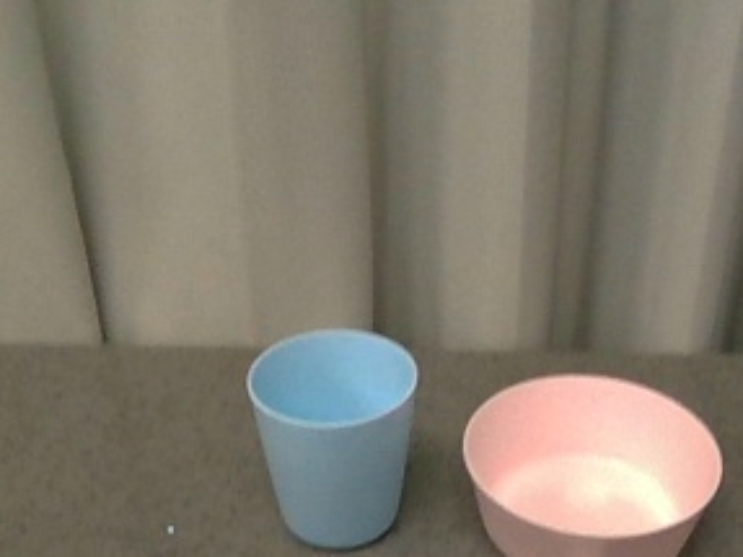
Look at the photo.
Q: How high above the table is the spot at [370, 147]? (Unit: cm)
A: 12.4 centimetres.
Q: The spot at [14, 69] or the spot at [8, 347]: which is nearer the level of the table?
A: The spot at [8, 347].
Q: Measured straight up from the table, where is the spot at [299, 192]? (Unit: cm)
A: 10.7 centimetres.
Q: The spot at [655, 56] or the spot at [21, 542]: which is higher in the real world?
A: The spot at [655, 56].
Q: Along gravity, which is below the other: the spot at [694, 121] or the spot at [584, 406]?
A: The spot at [584, 406].
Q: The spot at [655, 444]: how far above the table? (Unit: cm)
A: 2.6 centimetres.
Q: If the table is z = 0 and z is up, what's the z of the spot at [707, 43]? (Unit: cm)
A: 18.6 centimetres.
